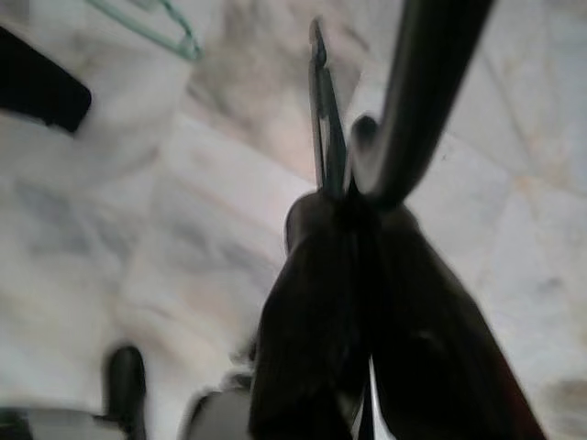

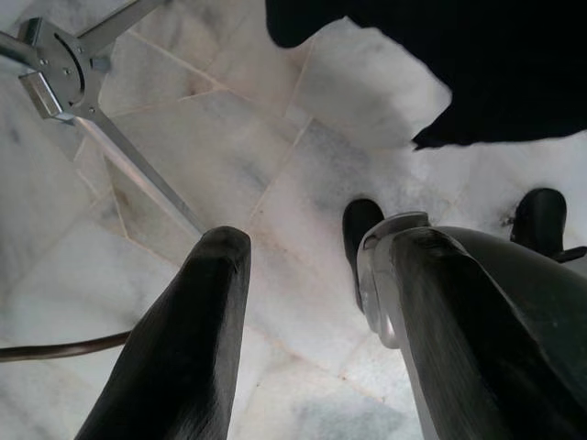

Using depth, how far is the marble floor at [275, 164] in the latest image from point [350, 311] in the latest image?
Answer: ~0.28 m
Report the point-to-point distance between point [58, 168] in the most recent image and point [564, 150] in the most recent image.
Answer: ~0.83 m
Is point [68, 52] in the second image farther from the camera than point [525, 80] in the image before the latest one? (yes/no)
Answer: no
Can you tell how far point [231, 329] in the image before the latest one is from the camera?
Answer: ~0.63 m
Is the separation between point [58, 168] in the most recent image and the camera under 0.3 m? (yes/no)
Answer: no
